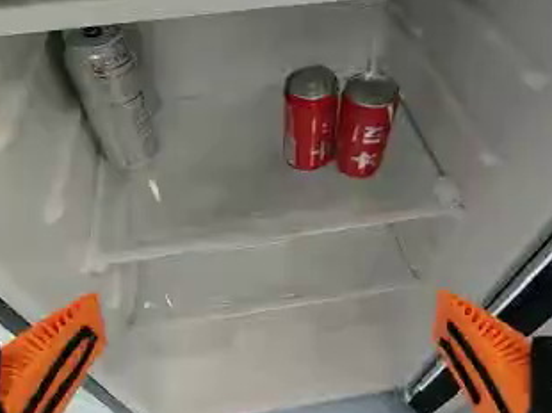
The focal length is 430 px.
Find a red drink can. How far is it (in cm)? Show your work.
Location: (312, 86)
Opposite edges: (311, 66), (311, 168)
Apparent size = 168 - 66 = 102 px
Actual size ≈ 10.7 cm
Depth = focal length * actual size / apparent size = 430 * 10.7 / 102 = 45.1 cm
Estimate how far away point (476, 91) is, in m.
0.395
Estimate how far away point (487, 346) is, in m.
0.140
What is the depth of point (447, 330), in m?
0.169
